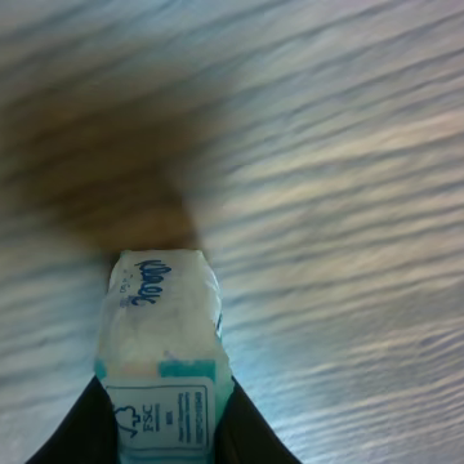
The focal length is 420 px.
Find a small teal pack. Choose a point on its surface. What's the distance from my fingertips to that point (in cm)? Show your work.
Where the fingertips would meet: at (177, 383), depth ~ 9.5 cm
Small teal pack: at (163, 369), depth ~ 7.2 cm
Ahead = object depth - fingertip depth = 7.2 - 9.5 = -2.3 cm
Right of the fingertips ~ -0.2 cm
Down from the fingertips ~ -1.1 cm
Straight-line distance = sqrt(ahead**2 + right**2 + down**2) = sqrt((-2.3)**2 + (-0.2)**2 + (-1.1)**2) = 2.6 cm
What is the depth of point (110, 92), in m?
0.10
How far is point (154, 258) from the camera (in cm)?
10.9
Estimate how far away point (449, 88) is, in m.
0.11
